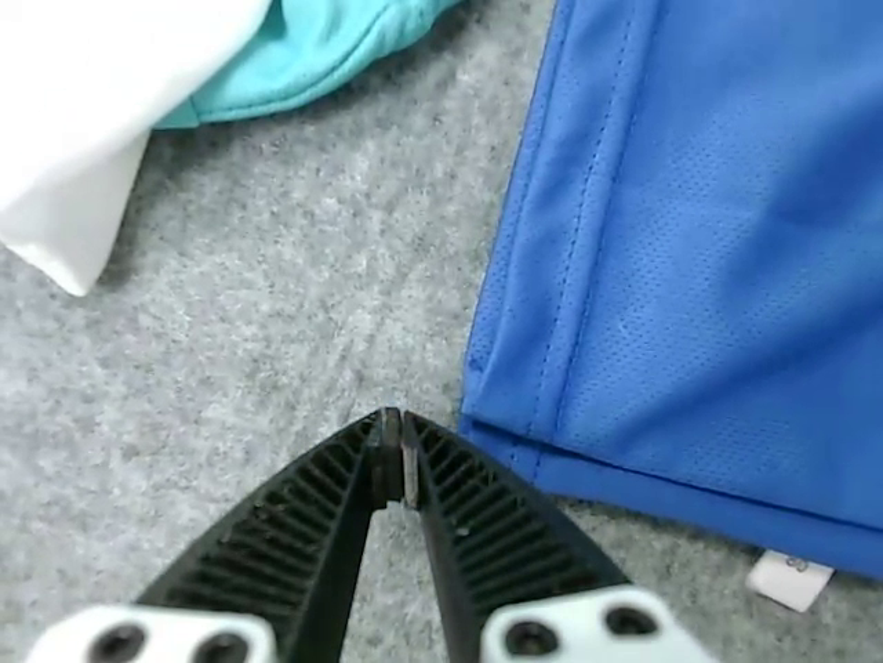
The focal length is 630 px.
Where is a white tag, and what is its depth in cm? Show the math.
Location: (791, 579)
Edge pixels: (756, 562), (819, 592)
Size in pixels = sqrt((819 - 756)^2 + (592 - 562)^2) = 70 px
Physical size: about 1.5 cm
Distance = focal length * physical size / size in pixels = 630 * 1.5 / 70 = 13.5 cm
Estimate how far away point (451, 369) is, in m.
0.143
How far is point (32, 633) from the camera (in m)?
0.152
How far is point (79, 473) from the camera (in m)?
0.151
